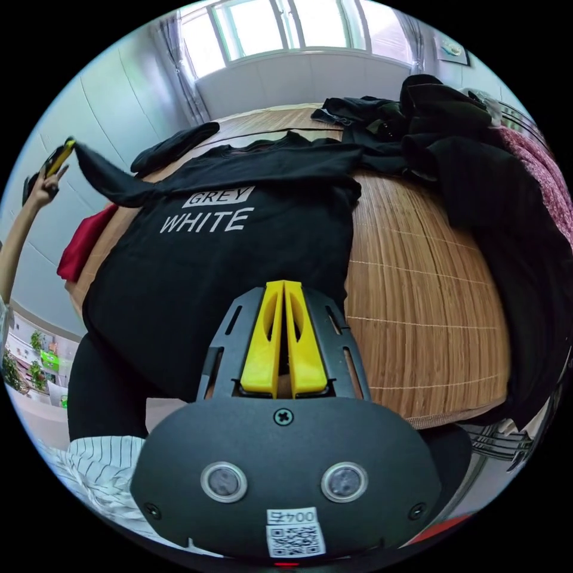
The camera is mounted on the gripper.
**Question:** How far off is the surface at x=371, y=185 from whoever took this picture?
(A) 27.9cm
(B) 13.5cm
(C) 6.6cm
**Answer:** A

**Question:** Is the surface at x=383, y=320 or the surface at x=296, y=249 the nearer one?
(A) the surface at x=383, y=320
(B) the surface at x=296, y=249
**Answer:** A

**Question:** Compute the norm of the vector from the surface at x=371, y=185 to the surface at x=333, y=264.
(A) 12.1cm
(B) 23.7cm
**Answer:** B

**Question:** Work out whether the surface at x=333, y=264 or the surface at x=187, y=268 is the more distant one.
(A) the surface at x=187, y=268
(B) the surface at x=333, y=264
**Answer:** A

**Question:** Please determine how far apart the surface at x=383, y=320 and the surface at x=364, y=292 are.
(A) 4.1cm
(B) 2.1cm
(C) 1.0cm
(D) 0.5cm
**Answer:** A

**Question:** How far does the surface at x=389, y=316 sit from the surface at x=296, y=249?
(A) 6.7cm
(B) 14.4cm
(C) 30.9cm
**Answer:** B

